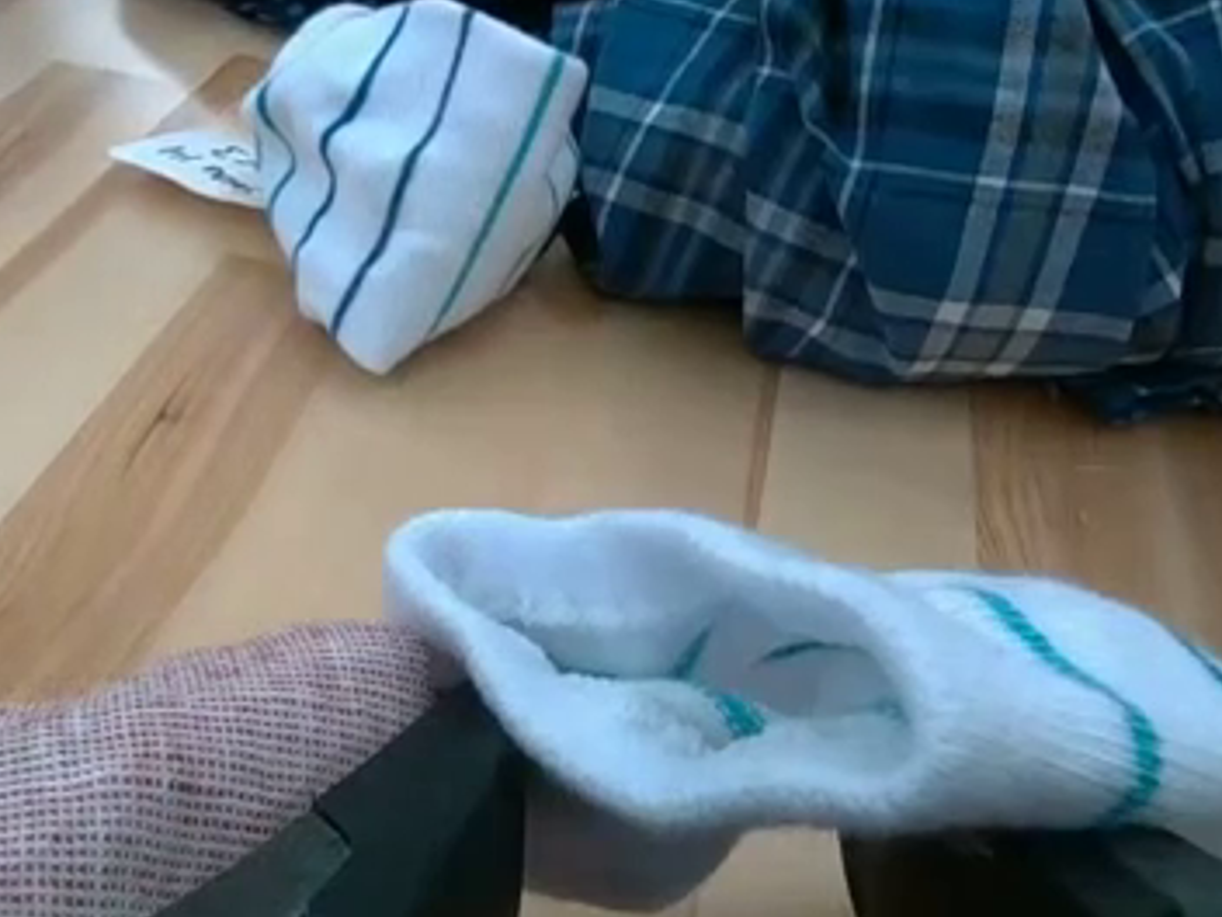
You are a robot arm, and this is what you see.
<question>Does the cloth located at <414, 102> measure wider than 1.7 in across?
(A) Yes
(B) No</question>
<answer>A</answer>
<question>Which is the more faraway one, the pink garment located at <137, 797> or the cloth located at <414, 102>?
(A) the cloth
(B) the pink garment</question>
<answer>A</answer>
<question>Distance from the paper tag located at <196, 158> to the cloth located at <414, 102>?
(A) 3.3 in
(B) 1.6 in</question>
<answer>A</answer>
